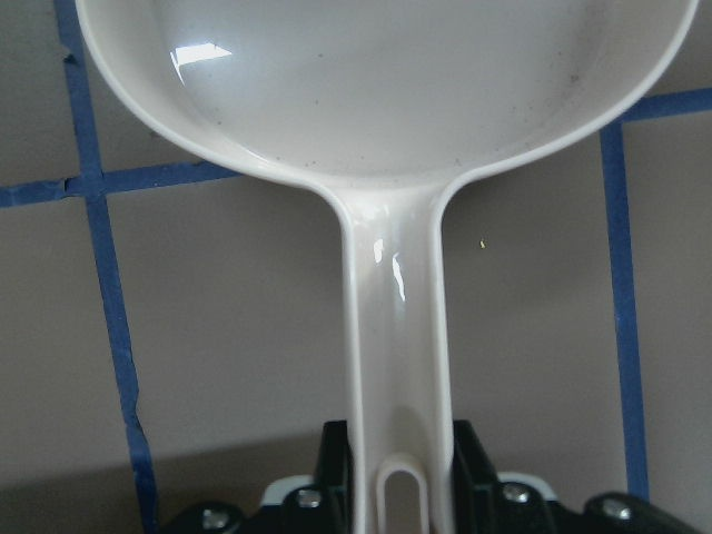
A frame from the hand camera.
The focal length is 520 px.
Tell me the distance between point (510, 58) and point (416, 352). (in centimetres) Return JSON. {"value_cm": 13.0}
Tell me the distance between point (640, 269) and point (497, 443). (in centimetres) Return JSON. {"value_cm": 10.6}
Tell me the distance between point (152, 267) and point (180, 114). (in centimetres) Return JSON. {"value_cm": 8.1}
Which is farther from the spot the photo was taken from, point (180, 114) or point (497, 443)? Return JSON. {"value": "point (497, 443)"}
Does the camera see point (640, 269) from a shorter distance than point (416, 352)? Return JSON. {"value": false}
